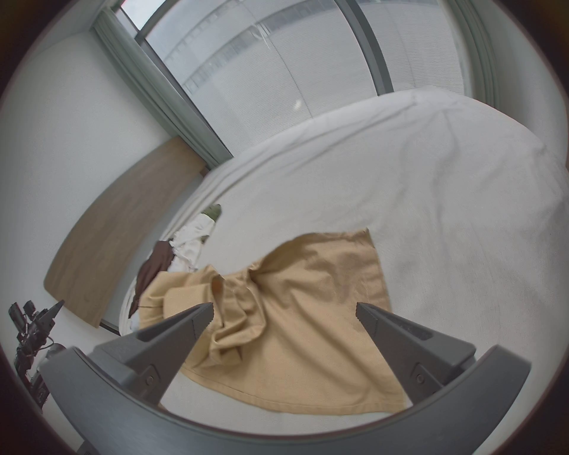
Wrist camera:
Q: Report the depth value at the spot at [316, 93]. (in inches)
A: about 34.8 inches
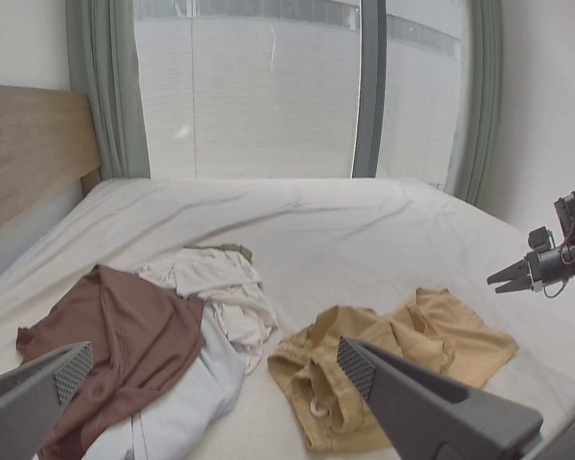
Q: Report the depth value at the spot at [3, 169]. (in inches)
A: about 16.7 inches
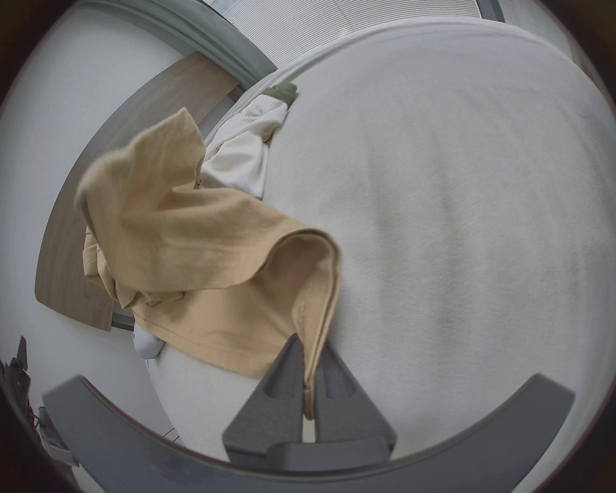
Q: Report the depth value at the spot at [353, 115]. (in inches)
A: about 5.1 inches
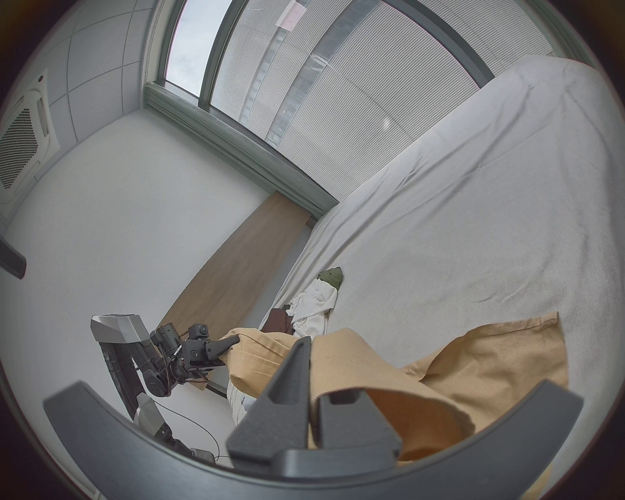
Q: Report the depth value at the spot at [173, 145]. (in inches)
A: about 44.8 inches
